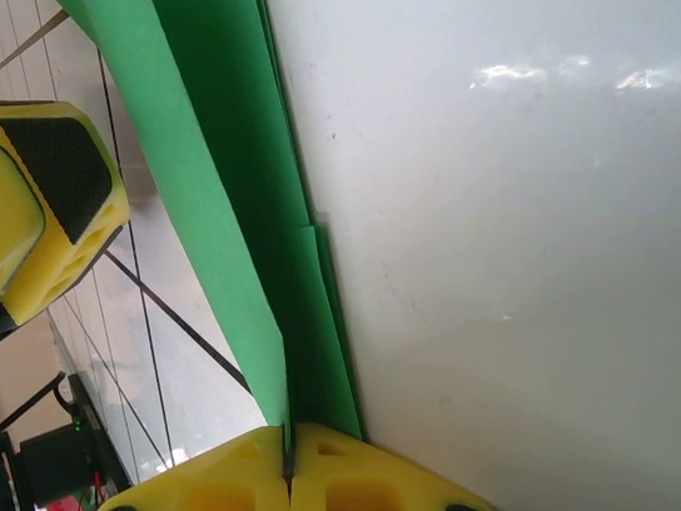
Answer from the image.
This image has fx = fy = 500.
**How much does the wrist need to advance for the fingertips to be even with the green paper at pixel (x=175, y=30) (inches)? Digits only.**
1.1

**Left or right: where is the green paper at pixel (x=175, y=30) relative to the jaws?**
left

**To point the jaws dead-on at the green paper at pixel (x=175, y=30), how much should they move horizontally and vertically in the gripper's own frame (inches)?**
left: 0.8; up: 2.8

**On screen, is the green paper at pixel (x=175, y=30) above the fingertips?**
yes

